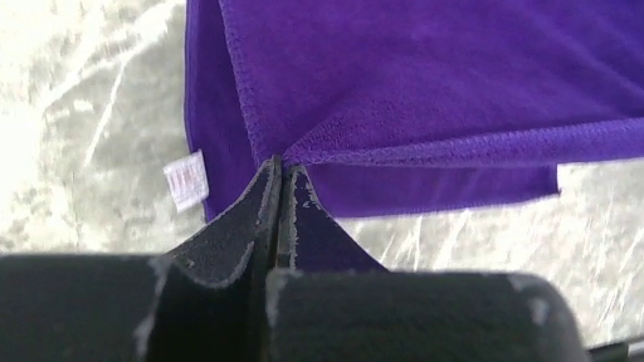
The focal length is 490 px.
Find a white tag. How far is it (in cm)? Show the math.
Position in the image: (186, 175)
Edges: (170, 188), (205, 174)
Size in pixels = √((205 - 170)² + (188 - 174)²) = 38 px
Actual size ≈ 2.1 cm
Depth = focal length × actual size / size in pixels = 490 × 2.1 / 38 = 27.1 cm
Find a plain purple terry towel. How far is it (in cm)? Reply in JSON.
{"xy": [424, 23], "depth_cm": 29.2}
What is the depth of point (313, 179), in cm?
30.5
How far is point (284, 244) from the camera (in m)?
0.087
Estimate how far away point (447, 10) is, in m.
0.297
